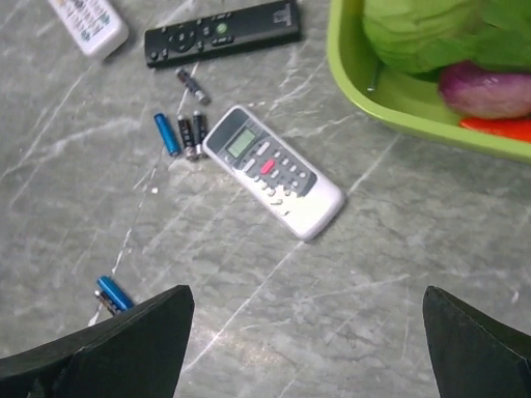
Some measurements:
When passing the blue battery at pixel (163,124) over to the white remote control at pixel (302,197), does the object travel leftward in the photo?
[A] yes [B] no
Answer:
B
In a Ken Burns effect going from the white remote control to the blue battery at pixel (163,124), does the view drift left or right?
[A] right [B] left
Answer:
B
